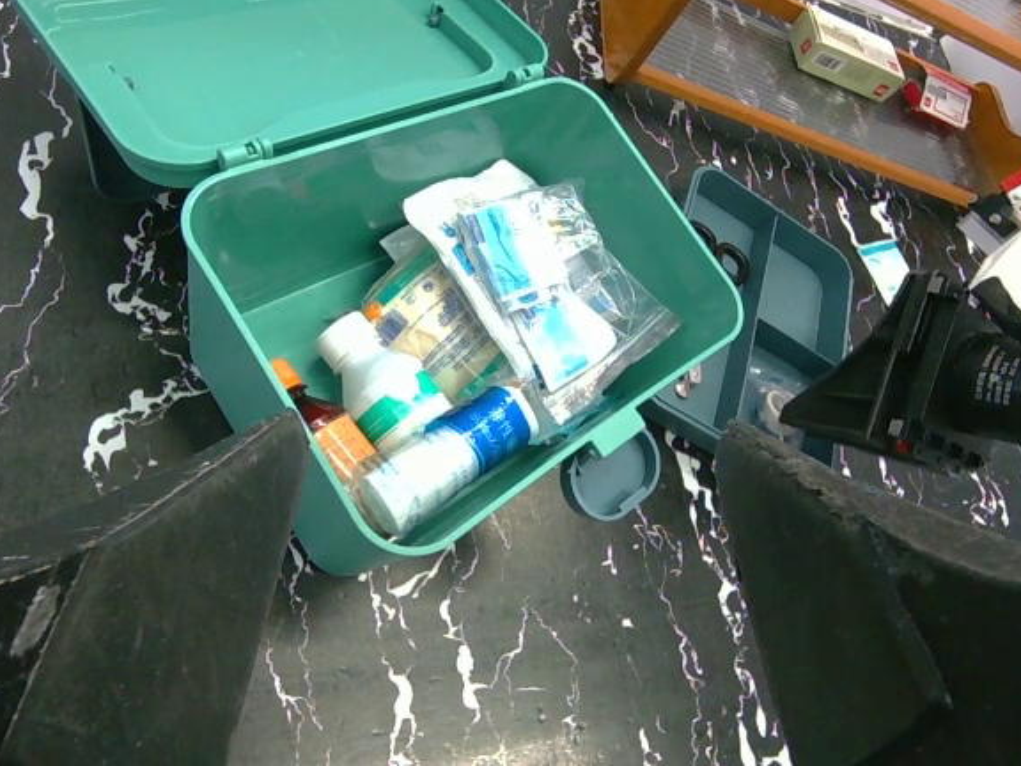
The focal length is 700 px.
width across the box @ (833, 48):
5.9 cm
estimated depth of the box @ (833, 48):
65.9 cm
